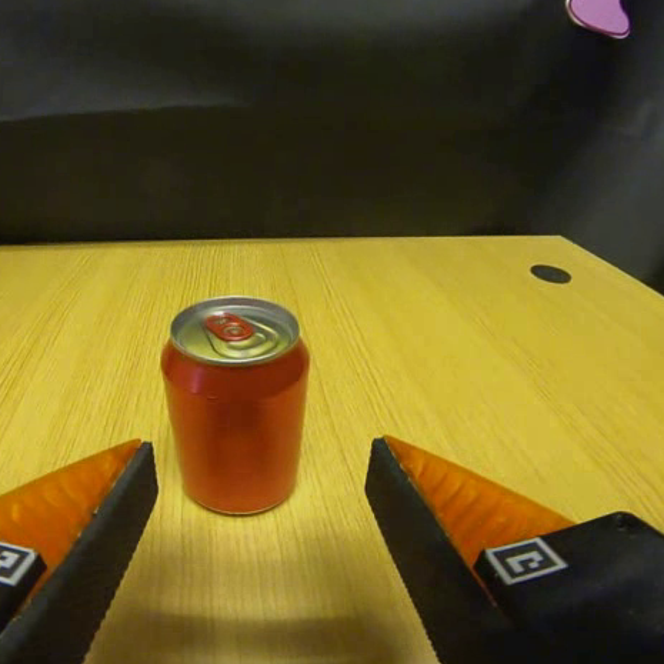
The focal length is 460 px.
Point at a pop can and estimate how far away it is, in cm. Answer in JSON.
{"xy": [234, 406], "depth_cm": 16.1}
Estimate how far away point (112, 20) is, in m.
0.375
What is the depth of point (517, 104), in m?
0.467
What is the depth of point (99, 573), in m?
0.080
